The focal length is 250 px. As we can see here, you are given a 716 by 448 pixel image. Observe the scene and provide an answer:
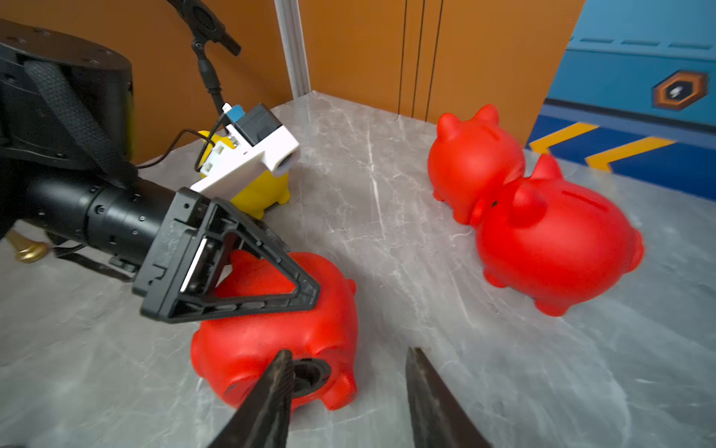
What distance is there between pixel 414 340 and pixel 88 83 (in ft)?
0.919

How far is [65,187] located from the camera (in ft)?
0.510

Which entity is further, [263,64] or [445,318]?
[263,64]

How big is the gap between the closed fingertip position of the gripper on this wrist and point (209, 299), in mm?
86

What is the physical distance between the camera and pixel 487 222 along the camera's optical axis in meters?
0.237

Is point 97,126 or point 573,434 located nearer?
point 97,126

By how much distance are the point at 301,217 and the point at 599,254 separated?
0.310 m

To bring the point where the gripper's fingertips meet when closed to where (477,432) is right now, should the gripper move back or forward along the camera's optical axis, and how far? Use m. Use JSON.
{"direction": "back", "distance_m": 0.036}

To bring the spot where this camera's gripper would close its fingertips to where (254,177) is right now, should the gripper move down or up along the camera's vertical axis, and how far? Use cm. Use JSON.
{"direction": "up", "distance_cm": 8.4}

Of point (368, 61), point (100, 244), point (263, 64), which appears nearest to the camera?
point (100, 244)

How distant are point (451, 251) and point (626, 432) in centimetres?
17.8

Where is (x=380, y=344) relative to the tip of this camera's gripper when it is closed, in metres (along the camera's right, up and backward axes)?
(0.027, -0.057, -0.137)

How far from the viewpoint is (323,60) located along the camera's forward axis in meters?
0.677

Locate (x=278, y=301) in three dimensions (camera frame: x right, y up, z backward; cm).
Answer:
(-4.2, -4.5, -14.6)

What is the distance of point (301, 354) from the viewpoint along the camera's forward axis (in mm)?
148

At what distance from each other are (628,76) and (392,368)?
0.473 meters

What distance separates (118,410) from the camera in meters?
0.209

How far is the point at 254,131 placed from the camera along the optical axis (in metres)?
0.196

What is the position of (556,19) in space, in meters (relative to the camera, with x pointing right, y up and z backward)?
(0.297, 0.266, -0.360)

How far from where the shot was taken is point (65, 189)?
15.5cm

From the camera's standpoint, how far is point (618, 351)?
21.6cm

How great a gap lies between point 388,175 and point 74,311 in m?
0.427

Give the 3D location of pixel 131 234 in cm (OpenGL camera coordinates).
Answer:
(-14.0, -1.0, -16.1)

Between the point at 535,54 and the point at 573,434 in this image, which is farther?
the point at 535,54

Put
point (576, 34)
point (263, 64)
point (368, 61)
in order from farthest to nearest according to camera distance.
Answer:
1. point (263, 64)
2. point (368, 61)
3. point (576, 34)

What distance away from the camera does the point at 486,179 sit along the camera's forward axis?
0.280m

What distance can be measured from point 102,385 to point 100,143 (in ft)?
0.695
